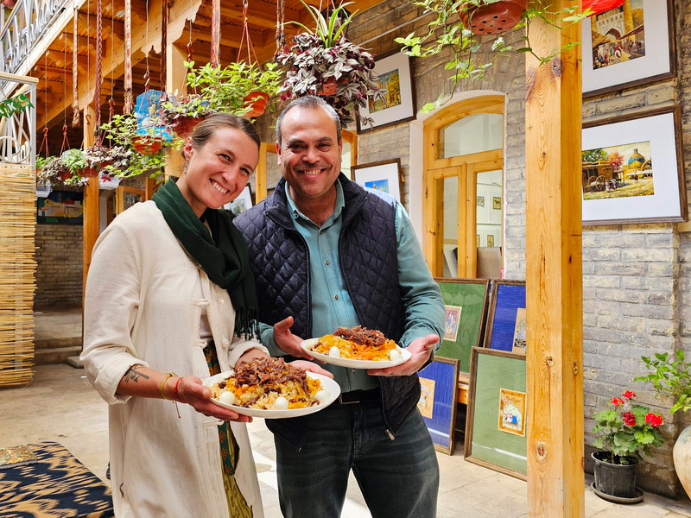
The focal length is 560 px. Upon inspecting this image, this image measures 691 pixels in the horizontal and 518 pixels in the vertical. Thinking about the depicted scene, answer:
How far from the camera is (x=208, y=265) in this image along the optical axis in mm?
1585

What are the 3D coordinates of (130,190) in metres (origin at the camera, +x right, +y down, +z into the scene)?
(-3.92, -1.25, 10.24)

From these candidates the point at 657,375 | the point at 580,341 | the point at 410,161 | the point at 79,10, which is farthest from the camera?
the point at 79,10

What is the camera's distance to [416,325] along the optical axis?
1839 mm

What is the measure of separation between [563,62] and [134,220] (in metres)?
1.66

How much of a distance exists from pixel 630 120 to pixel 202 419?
3522 millimetres

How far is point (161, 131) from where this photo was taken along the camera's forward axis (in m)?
4.41

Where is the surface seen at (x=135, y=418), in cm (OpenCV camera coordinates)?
(-57, 44, 153)

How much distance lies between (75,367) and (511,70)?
7.16m

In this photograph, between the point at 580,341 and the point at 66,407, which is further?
the point at 66,407

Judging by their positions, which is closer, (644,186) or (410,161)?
(644,186)

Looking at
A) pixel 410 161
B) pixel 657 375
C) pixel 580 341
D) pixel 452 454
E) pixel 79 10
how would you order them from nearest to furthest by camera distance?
1. pixel 580 341
2. pixel 657 375
3. pixel 452 454
4. pixel 410 161
5. pixel 79 10

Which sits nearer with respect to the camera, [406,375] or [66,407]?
[406,375]

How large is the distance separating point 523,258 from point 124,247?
3.65 m

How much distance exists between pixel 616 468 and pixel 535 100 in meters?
2.68

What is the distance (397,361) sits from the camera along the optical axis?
1590 millimetres

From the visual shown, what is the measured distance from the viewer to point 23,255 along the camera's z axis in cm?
686

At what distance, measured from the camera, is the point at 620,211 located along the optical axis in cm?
387

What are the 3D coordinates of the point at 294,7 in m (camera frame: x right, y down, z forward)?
(-0.50, -2.45, 5.43)

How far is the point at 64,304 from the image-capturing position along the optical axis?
15.6 metres

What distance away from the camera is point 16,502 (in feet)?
6.52

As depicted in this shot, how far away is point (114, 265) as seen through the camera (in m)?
1.46

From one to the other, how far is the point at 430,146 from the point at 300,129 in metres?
3.86
